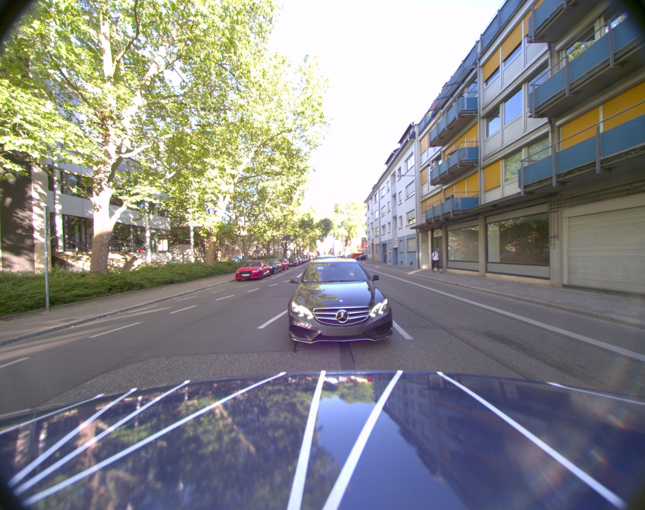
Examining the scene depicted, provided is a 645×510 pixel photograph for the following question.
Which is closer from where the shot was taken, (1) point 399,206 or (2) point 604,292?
(2) point 604,292

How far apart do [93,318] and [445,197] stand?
19.4 m

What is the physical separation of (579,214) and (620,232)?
4.33 feet

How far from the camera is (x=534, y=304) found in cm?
704

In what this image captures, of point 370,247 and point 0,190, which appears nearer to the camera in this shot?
point 0,190

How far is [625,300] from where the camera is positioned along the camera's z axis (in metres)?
6.61

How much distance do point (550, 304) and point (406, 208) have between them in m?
18.7

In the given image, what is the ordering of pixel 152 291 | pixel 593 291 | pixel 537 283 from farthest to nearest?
pixel 152 291
pixel 537 283
pixel 593 291

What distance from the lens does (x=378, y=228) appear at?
122 feet

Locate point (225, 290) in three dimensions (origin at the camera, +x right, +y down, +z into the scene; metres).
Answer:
(-5.25, 1.78, 12.13)

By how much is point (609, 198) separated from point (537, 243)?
11.4 meters

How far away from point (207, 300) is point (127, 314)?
8.26ft

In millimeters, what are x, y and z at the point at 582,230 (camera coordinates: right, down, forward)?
(8817, -925, 7720)

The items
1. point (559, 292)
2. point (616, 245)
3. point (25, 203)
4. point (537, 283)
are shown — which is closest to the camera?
point (616, 245)

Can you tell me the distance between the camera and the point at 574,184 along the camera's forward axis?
6.81m

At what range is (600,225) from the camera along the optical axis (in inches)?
284

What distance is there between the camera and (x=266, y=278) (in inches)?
717

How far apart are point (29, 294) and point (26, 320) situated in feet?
3.42

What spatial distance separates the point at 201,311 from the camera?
7.51 metres

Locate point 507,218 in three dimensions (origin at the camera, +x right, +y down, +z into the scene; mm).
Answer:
(8792, -1886, 10836)

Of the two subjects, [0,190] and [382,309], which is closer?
[382,309]

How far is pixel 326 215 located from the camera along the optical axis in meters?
61.2

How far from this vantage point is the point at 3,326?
595cm
